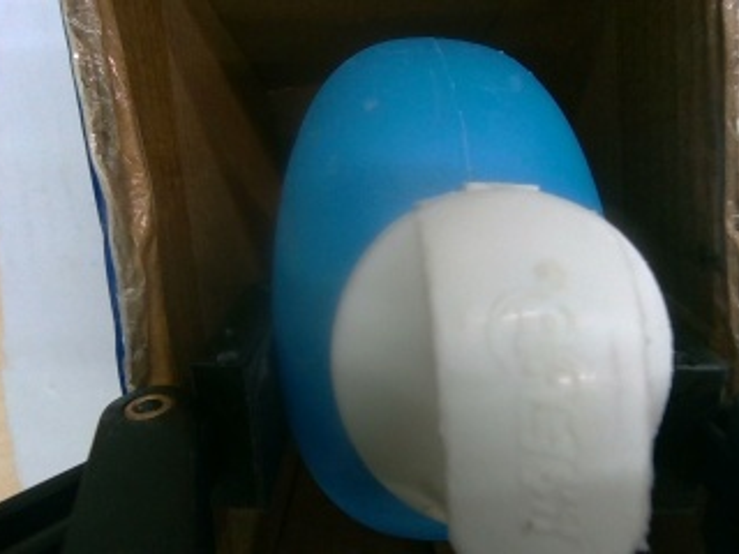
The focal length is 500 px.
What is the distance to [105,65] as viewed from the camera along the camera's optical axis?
73 millimetres

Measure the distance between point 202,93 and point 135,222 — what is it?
55 millimetres

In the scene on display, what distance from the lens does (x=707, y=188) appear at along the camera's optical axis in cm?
7.9

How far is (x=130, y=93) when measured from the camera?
0.08 metres

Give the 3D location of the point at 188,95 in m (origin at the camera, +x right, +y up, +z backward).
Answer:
(-0.039, 0.039, -0.108)

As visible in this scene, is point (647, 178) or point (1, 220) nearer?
point (647, 178)

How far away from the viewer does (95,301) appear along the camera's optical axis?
0.25 metres

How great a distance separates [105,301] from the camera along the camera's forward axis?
0.809 ft

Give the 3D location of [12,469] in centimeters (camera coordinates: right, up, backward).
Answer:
(-18.1, -9.8, -25.7)

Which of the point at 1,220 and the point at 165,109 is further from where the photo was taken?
the point at 1,220

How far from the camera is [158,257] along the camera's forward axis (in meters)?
0.08

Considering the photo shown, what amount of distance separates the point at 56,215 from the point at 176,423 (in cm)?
22.2

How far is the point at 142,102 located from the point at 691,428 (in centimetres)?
9.7

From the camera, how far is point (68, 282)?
0.804 ft

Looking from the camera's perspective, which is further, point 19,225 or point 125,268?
point 19,225

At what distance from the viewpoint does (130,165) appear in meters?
0.07

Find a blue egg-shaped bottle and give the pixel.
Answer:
(414, 174)

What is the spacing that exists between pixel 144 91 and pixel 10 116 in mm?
210
